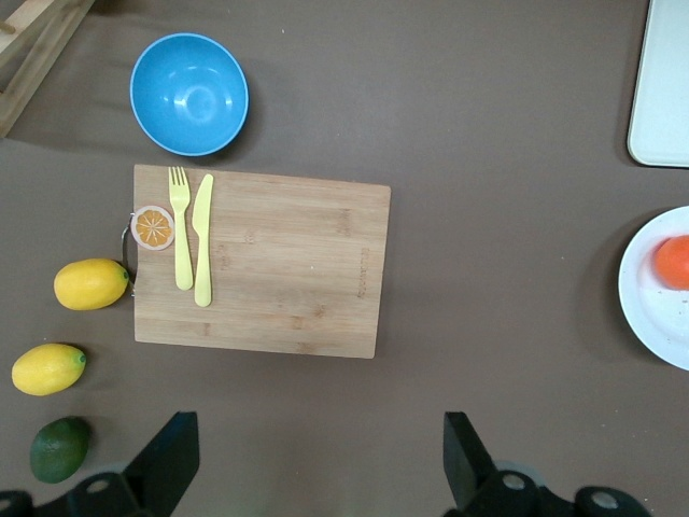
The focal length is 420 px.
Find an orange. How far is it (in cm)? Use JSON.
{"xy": [152, 225], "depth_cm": 53.6}
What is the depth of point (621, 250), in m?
0.58
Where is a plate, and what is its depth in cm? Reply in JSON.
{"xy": [657, 309], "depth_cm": 59.5}
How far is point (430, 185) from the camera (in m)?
0.56
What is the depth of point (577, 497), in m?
0.10
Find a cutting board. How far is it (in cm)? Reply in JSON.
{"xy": [297, 242], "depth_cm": 55.0}
